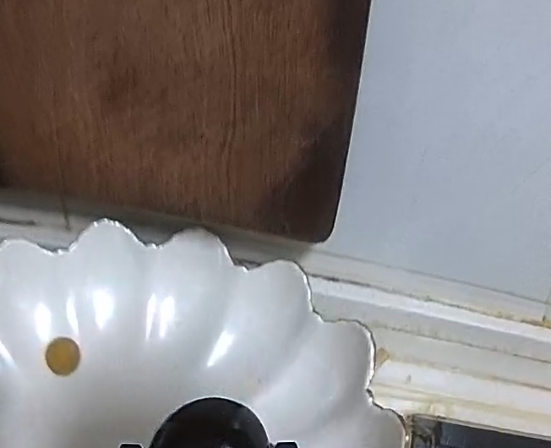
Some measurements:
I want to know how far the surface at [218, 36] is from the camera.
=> 23.6 centimetres
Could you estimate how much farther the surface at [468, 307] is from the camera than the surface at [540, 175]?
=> 5.8 centimetres
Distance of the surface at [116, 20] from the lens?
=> 24.0 centimetres
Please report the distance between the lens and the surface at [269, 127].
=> 25.5 centimetres
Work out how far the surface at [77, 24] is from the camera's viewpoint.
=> 24.3 centimetres
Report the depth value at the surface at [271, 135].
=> 25.8 centimetres
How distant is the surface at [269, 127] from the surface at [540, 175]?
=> 15.6 centimetres
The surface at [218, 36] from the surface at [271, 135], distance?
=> 5.6 centimetres
